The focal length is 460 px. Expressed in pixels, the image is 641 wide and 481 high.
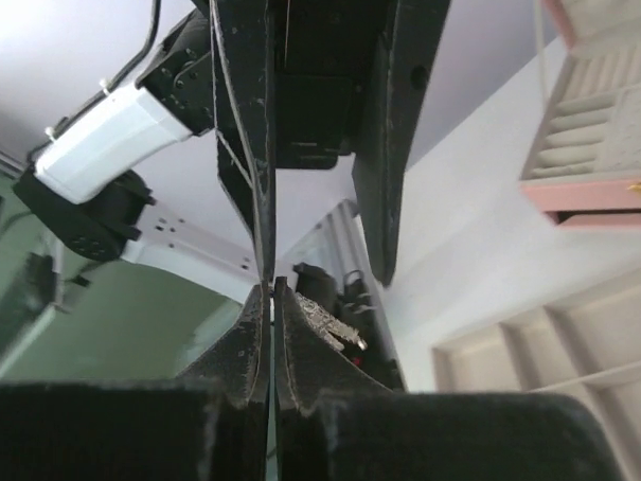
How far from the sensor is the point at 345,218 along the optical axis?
830mm

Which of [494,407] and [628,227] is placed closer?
[494,407]

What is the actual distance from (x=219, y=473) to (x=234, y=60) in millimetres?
158

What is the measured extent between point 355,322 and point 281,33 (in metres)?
0.51

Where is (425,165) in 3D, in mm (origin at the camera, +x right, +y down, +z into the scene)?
(163, -118, 739)

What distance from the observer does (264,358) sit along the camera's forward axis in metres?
0.09

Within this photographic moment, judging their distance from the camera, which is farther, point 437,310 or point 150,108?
point 437,310

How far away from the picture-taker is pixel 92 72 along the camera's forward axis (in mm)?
660

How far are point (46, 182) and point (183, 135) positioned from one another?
0.16 metres

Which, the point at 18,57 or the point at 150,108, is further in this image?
the point at 18,57

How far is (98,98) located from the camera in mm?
350

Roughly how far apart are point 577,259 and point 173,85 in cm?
41.2

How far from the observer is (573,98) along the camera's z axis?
483 millimetres

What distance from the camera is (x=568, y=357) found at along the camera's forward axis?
0.41 meters

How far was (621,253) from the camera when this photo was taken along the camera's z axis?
1.466 ft

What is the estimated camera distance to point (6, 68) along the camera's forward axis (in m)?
0.64

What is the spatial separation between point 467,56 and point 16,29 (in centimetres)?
66.6

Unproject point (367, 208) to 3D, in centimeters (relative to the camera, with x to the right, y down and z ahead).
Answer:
(2.0, -1.4, 20.1)

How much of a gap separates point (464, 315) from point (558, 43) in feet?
1.34

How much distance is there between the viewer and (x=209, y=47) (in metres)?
0.28

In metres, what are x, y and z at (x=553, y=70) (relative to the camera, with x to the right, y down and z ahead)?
(0.308, -0.226, 0.635)

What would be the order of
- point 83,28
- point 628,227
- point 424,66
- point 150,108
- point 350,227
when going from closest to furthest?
point 424,66 → point 150,108 → point 628,227 → point 83,28 → point 350,227

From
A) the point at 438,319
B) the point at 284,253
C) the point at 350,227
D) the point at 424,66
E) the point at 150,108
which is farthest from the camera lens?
the point at 284,253
